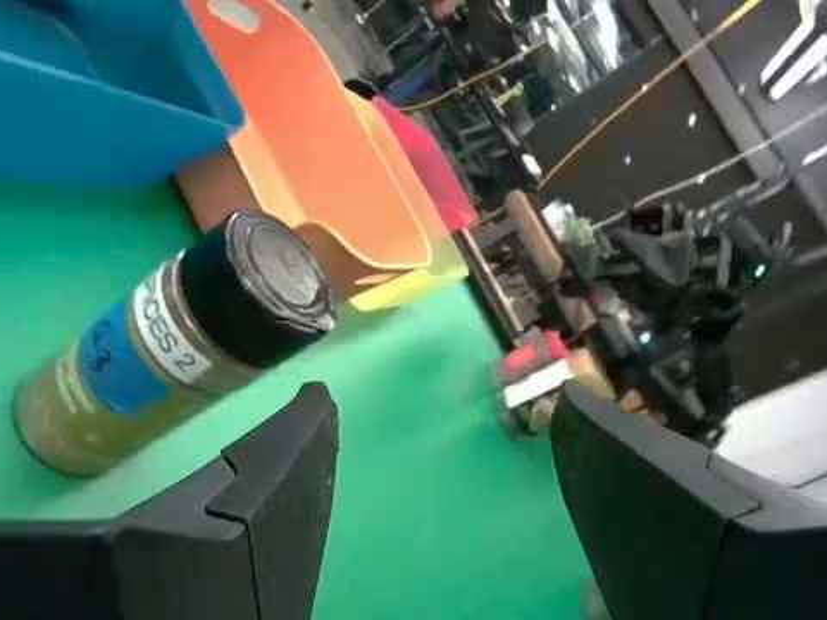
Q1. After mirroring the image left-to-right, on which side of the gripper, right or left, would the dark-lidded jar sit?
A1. Right

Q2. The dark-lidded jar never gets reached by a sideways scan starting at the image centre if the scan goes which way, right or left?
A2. Right

